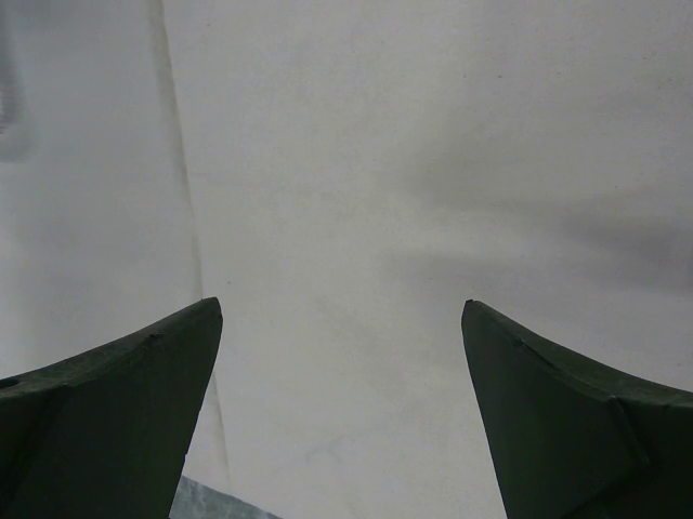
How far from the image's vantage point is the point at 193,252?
11.34 inches

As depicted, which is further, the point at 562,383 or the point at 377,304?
the point at 377,304

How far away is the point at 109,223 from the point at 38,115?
0.323ft

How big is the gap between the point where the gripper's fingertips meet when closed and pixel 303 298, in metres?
0.113

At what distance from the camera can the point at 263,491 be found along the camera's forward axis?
1.088 ft

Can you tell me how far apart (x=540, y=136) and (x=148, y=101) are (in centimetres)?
23.2

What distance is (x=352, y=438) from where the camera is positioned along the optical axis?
0.275 metres

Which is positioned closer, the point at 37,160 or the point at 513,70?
the point at 513,70

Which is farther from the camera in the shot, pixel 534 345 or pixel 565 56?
pixel 565 56

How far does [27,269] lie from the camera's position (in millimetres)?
385

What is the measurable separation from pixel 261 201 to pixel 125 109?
118 millimetres

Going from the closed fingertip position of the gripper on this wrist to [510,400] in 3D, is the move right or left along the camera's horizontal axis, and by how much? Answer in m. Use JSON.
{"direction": "right", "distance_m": 0.043}

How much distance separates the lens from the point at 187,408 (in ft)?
0.398

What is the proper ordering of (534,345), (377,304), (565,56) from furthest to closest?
(377,304)
(565,56)
(534,345)

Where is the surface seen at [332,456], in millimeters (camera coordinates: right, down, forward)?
(-15, 136, 287)

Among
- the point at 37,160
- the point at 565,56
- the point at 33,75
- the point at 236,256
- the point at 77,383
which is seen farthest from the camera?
the point at 37,160

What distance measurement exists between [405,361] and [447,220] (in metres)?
0.086

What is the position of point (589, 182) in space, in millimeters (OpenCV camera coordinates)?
(98, -32, 177)

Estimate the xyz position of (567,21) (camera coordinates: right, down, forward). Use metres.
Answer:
(0.083, -0.093, 0.165)

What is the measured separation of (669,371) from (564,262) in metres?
0.065

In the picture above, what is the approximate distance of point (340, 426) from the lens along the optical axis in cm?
27.6

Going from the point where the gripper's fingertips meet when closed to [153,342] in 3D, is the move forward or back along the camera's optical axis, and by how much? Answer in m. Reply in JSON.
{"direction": "back", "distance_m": 0.047}

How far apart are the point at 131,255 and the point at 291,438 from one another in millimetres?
179

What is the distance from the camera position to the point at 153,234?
0.300 metres

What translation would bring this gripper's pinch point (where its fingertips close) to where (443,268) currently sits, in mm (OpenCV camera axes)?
(50, -13, 67)

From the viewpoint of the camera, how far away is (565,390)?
76 millimetres

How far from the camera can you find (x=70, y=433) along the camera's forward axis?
7.2 centimetres
